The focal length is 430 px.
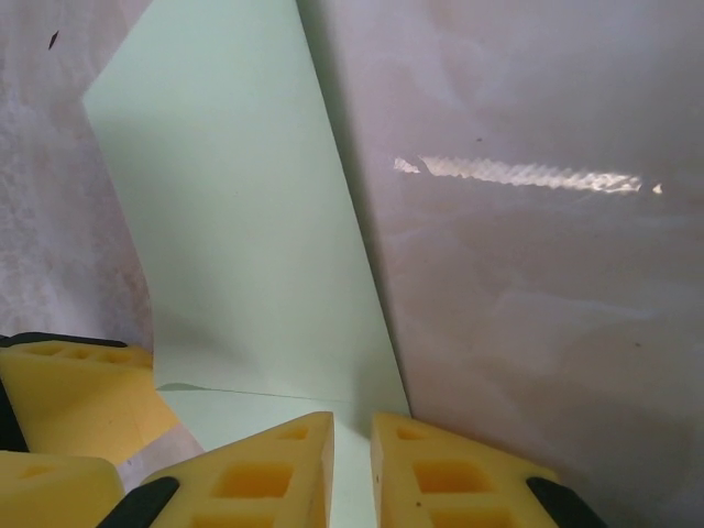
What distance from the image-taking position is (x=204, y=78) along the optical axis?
0.097 m

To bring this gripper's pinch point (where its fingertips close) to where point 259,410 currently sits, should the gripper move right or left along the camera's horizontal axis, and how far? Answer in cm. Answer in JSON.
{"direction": "left", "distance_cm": 2.5}

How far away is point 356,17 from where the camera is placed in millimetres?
76

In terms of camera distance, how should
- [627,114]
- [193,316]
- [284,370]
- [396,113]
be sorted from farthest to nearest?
1. [193,316]
2. [284,370]
3. [396,113]
4. [627,114]

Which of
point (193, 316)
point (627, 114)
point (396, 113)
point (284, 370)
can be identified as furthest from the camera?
point (193, 316)

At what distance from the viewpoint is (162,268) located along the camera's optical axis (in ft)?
0.423

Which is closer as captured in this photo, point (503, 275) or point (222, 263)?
point (503, 275)

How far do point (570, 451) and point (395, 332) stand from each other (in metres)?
0.035

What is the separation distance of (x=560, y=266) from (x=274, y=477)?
5.6cm

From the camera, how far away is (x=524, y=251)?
0.215 ft

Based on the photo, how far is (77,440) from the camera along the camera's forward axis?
134 mm

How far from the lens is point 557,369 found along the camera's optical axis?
66 mm

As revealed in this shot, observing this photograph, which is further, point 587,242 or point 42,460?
point 42,460

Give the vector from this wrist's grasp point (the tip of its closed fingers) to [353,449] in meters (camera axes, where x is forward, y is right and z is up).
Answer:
(0.002, 0.000, -0.005)

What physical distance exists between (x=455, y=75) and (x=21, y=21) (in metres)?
0.194

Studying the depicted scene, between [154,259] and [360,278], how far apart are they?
0.077 m

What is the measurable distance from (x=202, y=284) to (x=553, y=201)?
0.089 metres

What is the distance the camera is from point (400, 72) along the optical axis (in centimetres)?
7.2

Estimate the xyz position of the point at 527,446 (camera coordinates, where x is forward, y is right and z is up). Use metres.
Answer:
(0.072, 0.029, -0.030)

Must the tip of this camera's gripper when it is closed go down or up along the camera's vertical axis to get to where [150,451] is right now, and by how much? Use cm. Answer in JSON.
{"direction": "down", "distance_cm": 4.1}

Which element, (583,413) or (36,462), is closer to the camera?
(583,413)

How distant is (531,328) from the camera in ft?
0.221

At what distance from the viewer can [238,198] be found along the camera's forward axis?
0.098 metres

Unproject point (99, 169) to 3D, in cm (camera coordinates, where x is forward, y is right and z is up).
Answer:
(15.4, -9.1, 3.5)

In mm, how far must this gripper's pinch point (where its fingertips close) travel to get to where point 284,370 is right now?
22

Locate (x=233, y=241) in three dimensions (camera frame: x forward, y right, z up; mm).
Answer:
(103, -28, 7)

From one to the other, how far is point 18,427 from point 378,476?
11.9 centimetres
